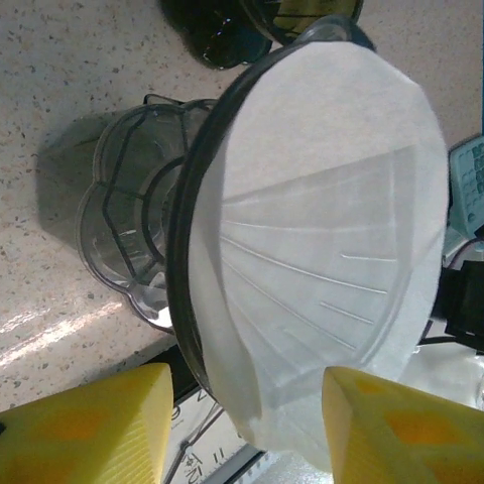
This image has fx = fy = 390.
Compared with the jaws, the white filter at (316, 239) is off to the right.
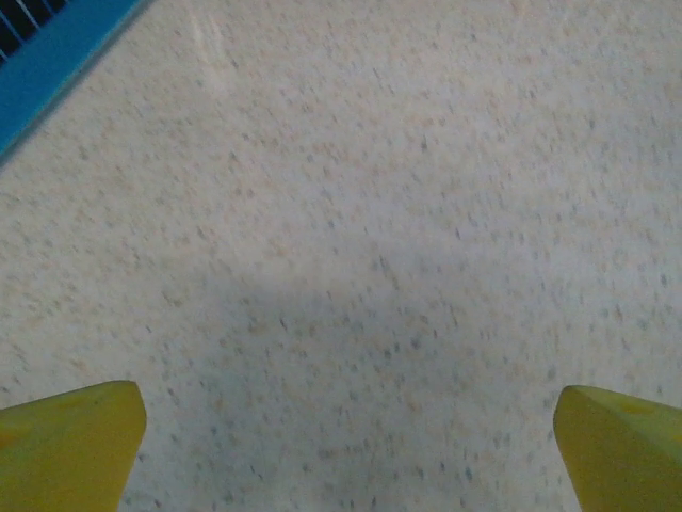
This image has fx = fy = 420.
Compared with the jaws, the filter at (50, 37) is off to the left.
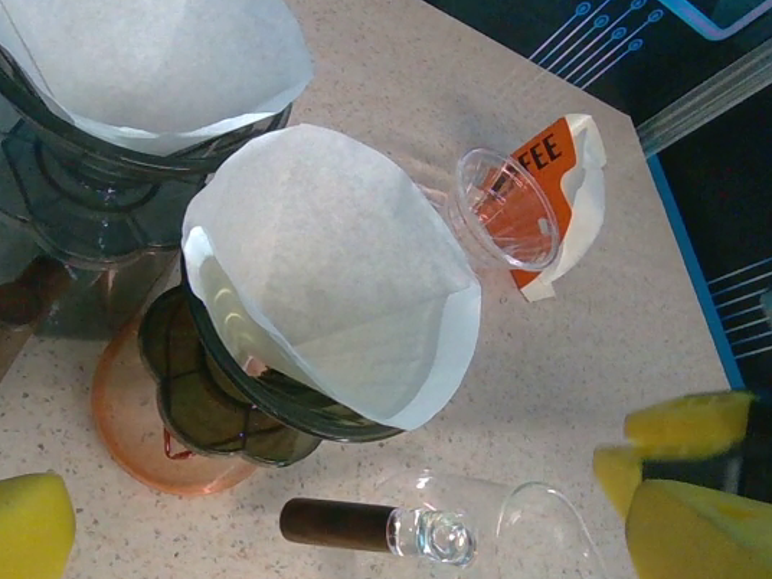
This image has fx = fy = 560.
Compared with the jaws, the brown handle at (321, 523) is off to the left.
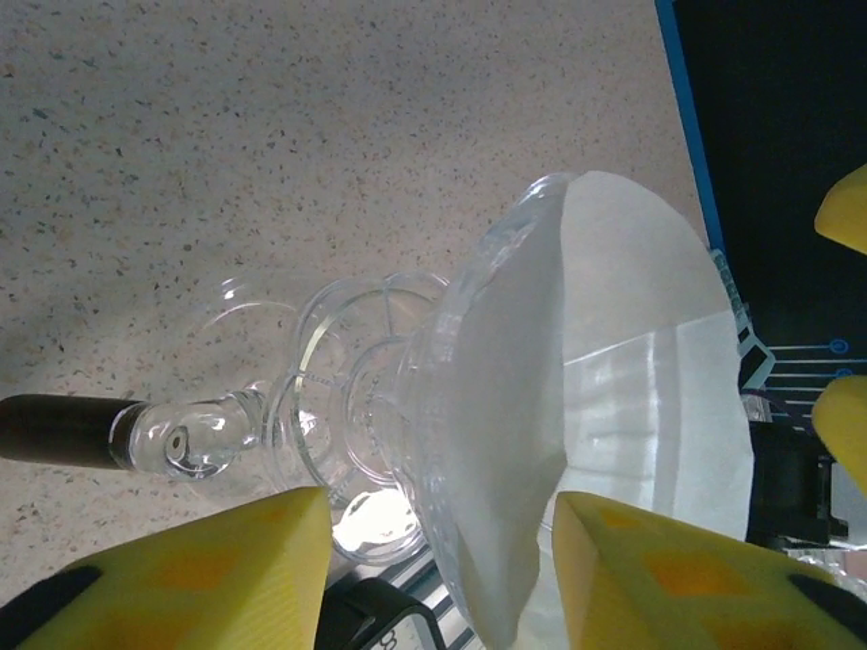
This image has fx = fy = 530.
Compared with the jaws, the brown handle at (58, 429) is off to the left.
